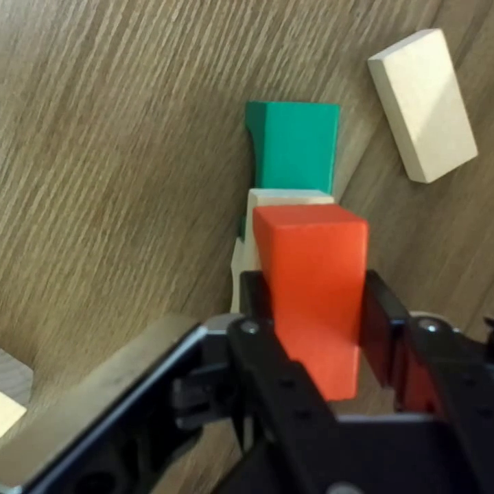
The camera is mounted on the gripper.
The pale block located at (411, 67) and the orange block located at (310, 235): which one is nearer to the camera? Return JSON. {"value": "orange block"}
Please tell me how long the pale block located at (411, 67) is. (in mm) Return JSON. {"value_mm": 61}
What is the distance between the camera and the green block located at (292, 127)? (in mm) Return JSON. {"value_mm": 189}
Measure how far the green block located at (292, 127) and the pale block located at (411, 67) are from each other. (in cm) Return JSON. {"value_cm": 6.3}
